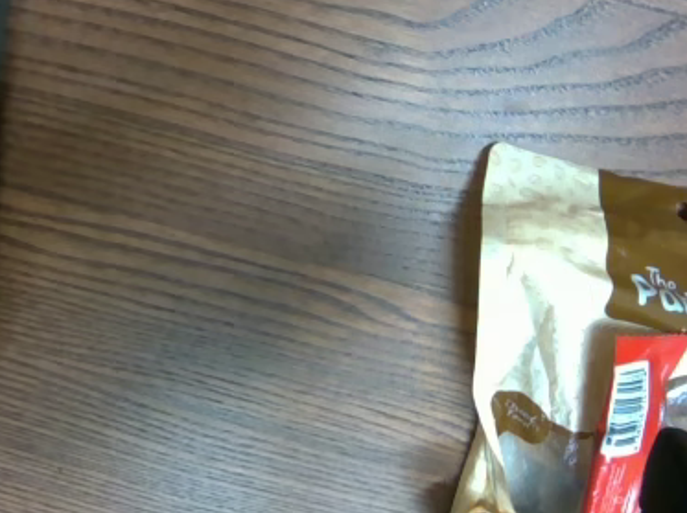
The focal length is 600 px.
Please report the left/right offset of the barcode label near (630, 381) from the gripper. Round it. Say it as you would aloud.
right: eleven centimetres
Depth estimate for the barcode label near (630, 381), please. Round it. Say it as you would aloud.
twenty centimetres
